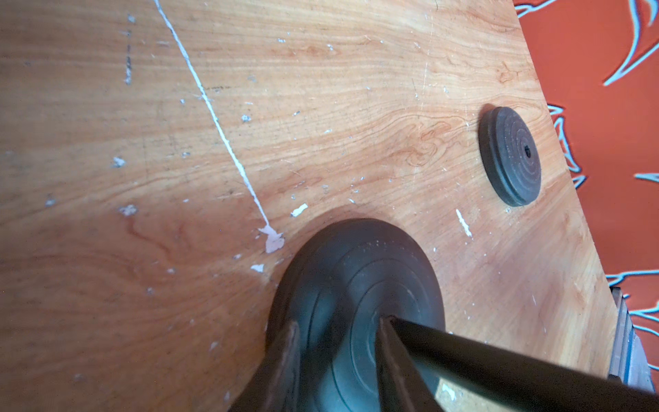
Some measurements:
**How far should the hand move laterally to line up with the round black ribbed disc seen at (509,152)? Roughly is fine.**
Right by 7 in

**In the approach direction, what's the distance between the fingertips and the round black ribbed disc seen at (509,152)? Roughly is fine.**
Around 7 in

